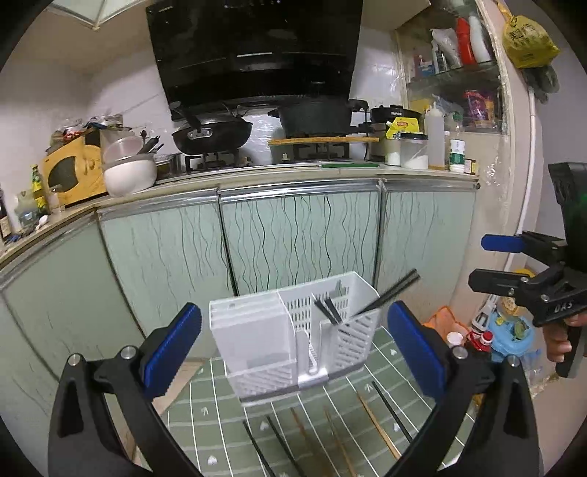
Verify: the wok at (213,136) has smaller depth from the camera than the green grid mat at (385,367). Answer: nope
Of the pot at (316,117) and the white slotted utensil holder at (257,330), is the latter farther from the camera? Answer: nope
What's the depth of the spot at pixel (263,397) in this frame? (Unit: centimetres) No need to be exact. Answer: It's roughly 31 centimetres from the lens.
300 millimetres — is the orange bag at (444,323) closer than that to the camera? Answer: nope
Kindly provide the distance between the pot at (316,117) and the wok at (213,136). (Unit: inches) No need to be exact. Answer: Somewhere around 14 inches.
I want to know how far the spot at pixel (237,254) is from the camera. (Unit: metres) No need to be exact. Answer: 0.64 metres from the camera.
